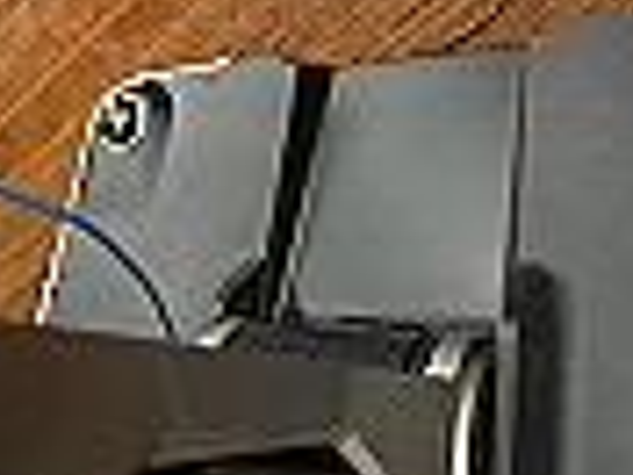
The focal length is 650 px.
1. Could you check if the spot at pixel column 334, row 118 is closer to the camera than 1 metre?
Yep.
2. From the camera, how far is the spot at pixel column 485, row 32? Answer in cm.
About 76.1 centimetres.
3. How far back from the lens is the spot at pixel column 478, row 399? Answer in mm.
About 336 millimetres.
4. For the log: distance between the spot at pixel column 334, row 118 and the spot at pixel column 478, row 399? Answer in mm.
About 292 millimetres.
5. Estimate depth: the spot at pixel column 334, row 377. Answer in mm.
About 260 millimetres.
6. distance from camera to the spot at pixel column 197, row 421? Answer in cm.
About 19.7 centimetres.
